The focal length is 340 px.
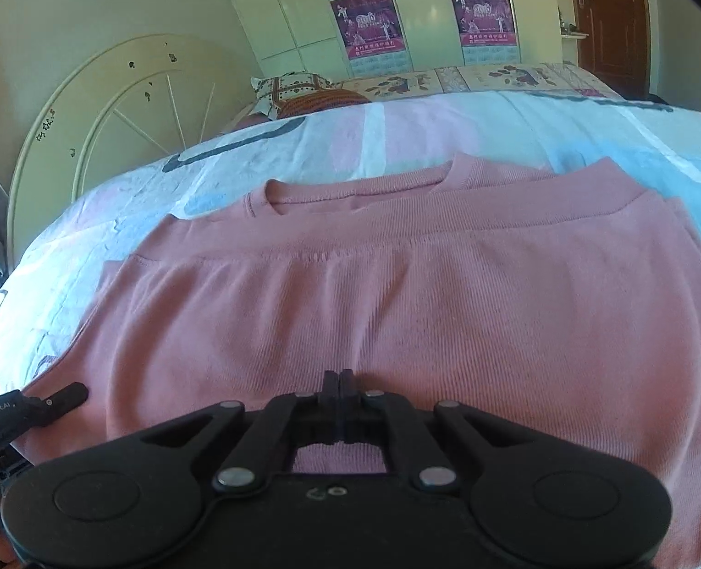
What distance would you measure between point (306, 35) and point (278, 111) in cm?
108.5

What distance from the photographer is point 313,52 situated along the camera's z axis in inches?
72.13

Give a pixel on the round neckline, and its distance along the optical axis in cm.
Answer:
(355,189), 26.9 cm

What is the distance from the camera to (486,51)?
167.0 centimetres

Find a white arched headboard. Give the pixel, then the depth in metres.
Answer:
[108,125], 0.847 metres

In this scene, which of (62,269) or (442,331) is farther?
(62,269)

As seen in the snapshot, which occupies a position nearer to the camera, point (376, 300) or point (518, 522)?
point (518, 522)

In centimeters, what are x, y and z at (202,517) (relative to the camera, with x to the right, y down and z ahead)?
(-2.4, 3.7, 4.2)

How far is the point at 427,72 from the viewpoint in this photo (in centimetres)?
141.6

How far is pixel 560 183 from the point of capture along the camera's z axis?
8.31 inches

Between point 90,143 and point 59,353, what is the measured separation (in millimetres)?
919

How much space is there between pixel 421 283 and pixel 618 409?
12.2 cm

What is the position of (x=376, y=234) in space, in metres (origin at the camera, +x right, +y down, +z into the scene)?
(0.017, -0.032, 0.219)

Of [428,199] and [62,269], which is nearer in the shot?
[428,199]

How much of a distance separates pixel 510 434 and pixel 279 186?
0.281 metres

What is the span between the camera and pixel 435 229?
0.210m

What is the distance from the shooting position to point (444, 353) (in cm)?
15.4

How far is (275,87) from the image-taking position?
1343mm

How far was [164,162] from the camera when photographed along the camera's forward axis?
48.7cm
